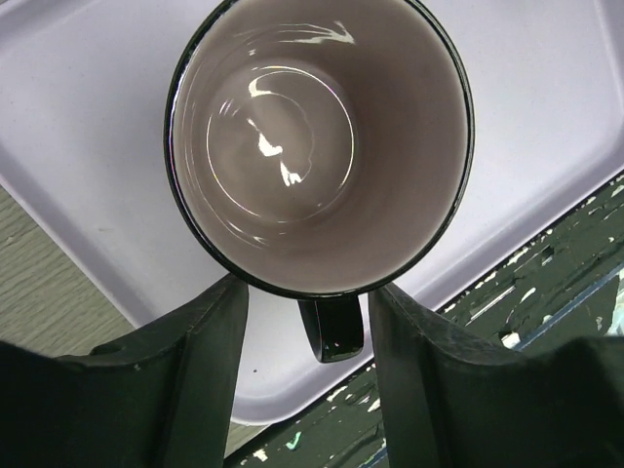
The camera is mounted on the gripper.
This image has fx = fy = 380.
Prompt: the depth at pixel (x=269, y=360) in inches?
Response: 8.2

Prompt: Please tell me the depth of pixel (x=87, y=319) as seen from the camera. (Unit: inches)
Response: 7.1

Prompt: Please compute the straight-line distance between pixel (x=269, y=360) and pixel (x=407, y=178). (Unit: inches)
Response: 5.0

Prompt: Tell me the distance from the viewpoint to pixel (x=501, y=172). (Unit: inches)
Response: 8.7

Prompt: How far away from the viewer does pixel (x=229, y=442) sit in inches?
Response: 3.9

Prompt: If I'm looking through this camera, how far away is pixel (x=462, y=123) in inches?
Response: 4.6

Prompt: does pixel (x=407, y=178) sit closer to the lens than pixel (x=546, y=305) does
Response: yes

